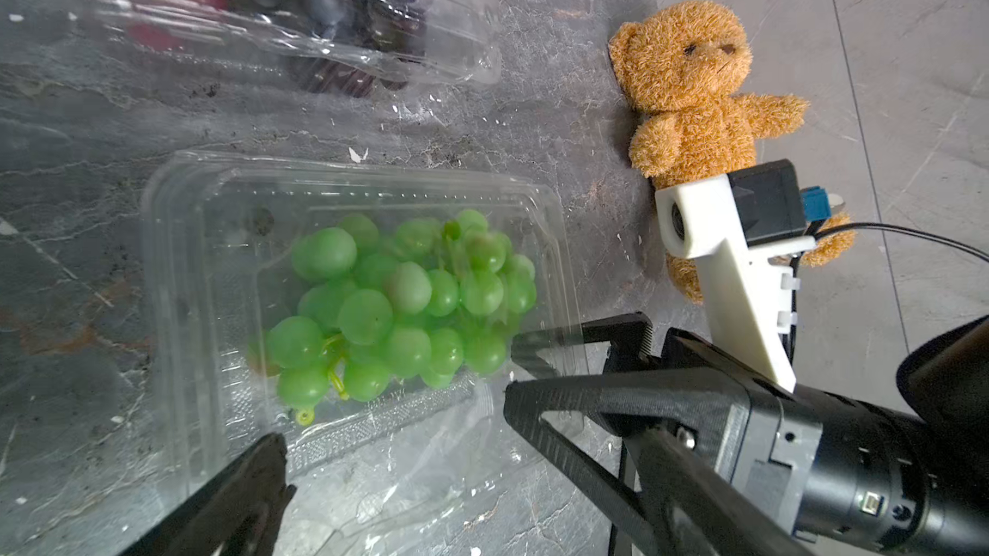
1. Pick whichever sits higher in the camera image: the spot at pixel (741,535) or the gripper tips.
The gripper tips
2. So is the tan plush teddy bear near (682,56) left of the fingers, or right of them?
Right
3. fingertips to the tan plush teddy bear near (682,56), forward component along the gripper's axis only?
0.35 m
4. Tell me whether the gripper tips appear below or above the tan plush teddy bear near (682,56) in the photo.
Below
